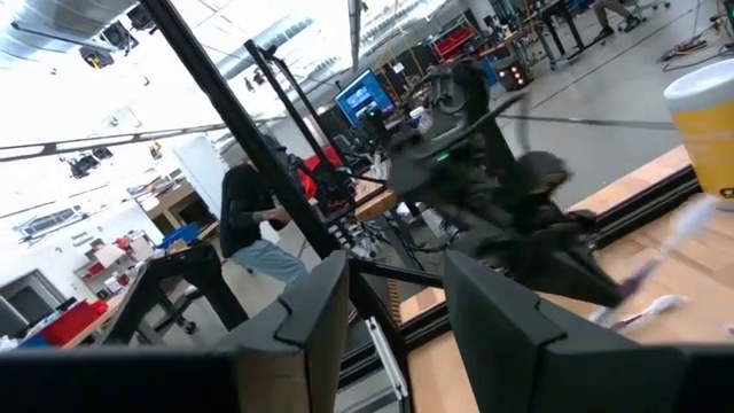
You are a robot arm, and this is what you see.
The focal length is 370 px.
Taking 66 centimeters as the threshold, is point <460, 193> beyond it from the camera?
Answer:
No.
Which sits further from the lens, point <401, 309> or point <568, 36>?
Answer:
point <568, 36>
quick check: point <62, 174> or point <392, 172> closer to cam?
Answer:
point <392, 172>
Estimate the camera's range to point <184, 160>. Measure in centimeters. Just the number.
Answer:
503
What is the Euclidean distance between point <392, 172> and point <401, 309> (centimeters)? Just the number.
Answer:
60
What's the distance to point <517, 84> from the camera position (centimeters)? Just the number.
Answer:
551
